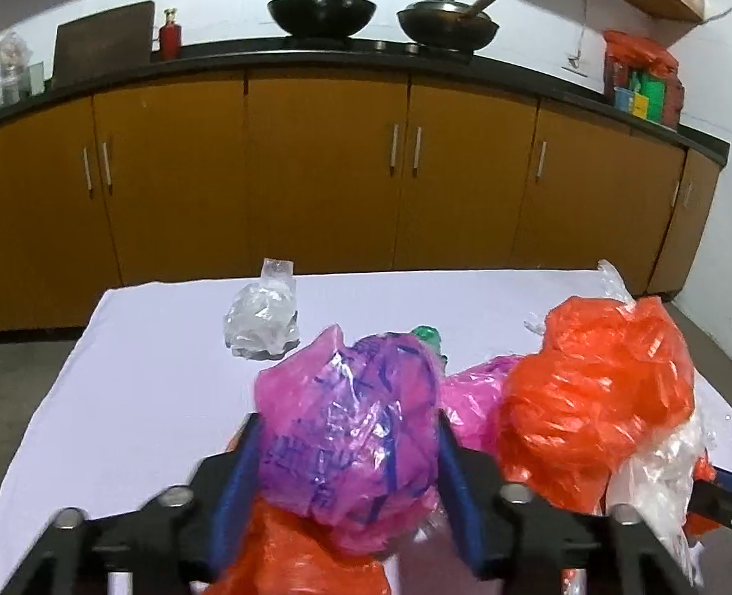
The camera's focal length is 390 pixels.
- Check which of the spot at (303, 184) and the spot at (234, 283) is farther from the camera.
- The spot at (303, 184)
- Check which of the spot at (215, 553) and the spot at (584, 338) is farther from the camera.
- The spot at (584, 338)
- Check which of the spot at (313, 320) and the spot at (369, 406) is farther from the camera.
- The spot at (313, 320)
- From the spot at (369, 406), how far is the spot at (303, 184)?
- Roughly 880mm
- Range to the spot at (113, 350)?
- Roughly 254mm
